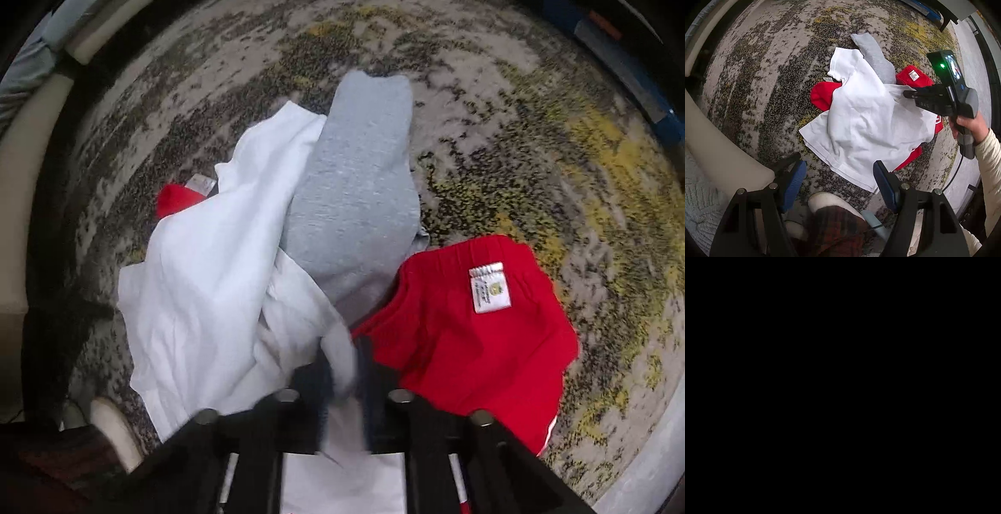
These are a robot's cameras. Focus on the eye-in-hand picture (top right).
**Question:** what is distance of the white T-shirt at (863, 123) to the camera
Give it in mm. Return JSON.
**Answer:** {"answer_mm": 293}

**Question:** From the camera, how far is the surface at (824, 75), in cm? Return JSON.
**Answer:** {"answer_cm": 33.5}

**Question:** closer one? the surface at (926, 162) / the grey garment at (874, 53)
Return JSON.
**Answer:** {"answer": "grey garment at (874, 53)"}

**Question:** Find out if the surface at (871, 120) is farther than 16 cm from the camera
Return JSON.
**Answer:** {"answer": true}

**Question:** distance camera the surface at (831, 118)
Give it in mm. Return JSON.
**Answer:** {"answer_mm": 303}

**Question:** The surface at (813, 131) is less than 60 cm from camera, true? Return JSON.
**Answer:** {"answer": true}

